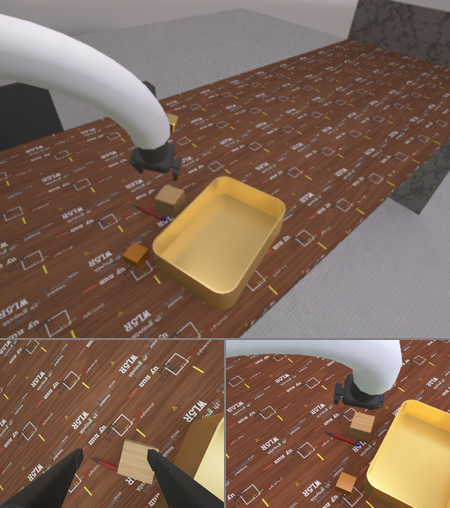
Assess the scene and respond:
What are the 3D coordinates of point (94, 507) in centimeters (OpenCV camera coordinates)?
(-3.4, 16.2, 19.7)

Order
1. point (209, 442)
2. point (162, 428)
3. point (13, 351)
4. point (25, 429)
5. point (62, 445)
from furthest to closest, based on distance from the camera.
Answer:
point (13, 351)
point (25, 429)
point (62, 445)
point (162, 428)
point (209, 442)

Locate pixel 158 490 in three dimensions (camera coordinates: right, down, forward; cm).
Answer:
(8.3, 11.7, 17.9)

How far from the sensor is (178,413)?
185 mm

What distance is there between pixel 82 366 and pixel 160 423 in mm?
208

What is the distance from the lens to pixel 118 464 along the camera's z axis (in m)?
0.196

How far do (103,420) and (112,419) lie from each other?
0.019 metres

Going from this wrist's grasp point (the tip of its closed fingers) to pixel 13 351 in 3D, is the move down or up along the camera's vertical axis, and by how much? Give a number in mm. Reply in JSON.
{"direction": "up", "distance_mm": 227}

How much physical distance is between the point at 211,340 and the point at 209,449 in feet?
0.677

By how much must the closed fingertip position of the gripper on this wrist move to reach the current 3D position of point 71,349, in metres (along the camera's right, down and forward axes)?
(-0.098, -0.209, 0.128)

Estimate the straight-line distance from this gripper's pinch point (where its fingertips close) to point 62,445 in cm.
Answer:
15.6

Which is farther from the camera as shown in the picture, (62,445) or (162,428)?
(62,445)

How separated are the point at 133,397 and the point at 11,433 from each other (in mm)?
304

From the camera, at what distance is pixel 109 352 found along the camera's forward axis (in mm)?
221

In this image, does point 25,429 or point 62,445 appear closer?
point 62,445

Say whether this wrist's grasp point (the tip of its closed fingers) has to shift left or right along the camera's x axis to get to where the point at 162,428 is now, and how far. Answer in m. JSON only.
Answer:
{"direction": "right", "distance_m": 0.090}

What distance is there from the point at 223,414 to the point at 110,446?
170mm

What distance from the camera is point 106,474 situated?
7.81 inches

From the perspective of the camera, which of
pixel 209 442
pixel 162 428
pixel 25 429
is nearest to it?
pixel 209 442

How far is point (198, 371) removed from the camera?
0.608 feet

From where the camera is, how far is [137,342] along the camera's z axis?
0.212 m

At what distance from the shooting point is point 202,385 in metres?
0.182

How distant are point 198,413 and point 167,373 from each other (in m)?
0.094

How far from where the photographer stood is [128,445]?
148 millimetres

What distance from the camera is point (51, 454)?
0.224 metres

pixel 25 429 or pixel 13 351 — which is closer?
pixel 25 429

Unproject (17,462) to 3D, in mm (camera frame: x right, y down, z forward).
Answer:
(-221, 90, 238)
